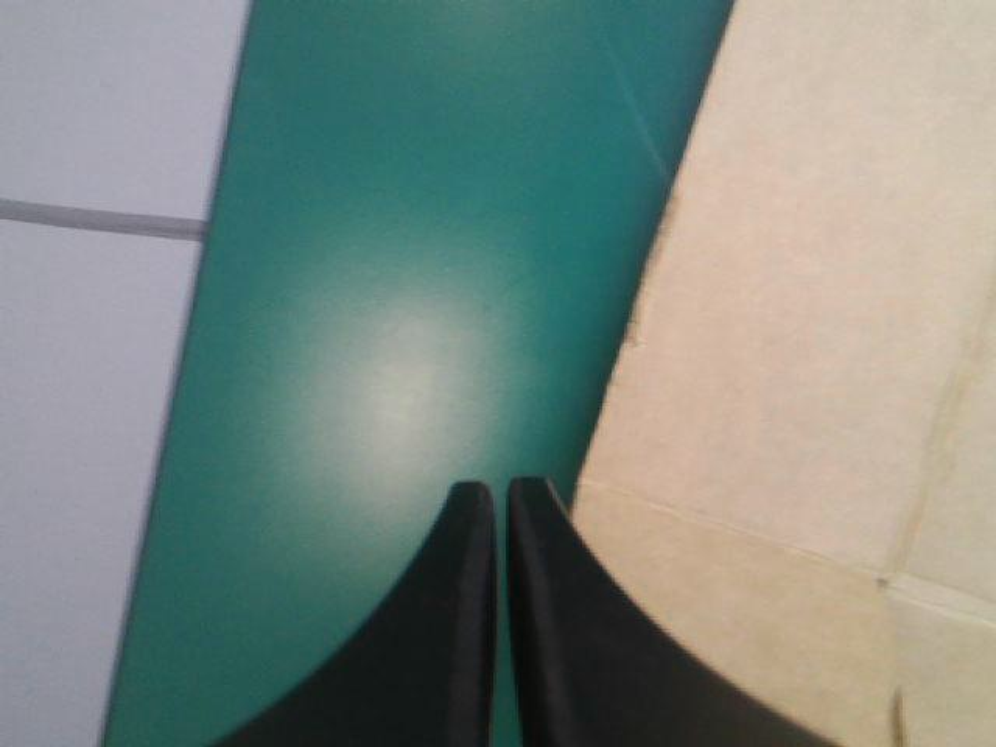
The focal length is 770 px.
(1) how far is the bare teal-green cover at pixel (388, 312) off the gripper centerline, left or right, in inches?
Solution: 1.5 in left
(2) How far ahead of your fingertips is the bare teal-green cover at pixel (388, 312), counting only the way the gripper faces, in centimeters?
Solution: 15.9 cm
